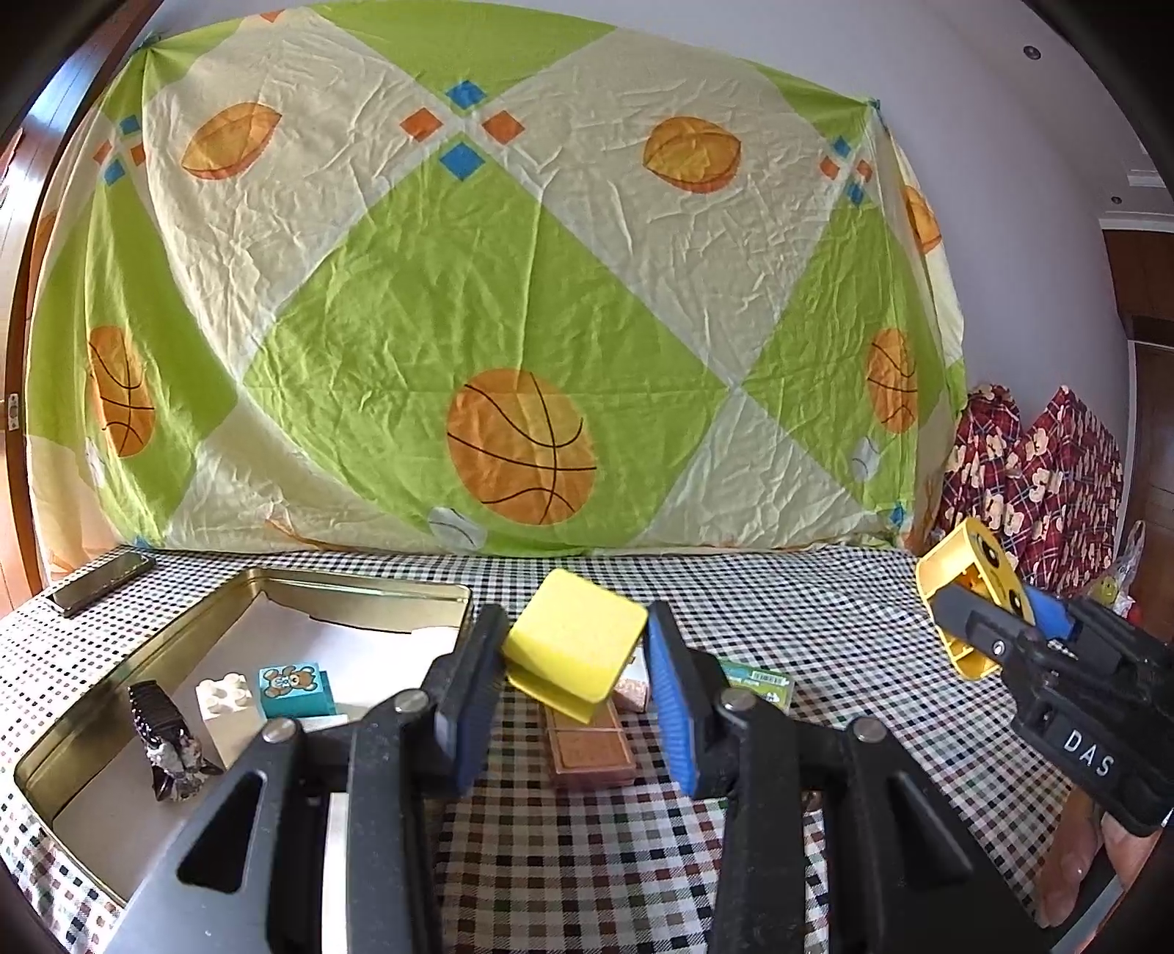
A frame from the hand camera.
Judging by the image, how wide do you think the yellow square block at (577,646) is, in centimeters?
roughly 2.9 centimeters
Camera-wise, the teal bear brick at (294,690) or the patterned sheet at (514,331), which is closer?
The teal bear brick is nearer.
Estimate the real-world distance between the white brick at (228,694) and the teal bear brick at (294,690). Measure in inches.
~1.5 inches
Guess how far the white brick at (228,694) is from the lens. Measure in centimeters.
It's about 16.1 centimeters away.
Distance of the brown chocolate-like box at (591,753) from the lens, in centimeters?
It's 20.2 centimeters away.
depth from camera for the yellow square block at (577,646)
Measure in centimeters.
Looks like 10.4 centimeters.
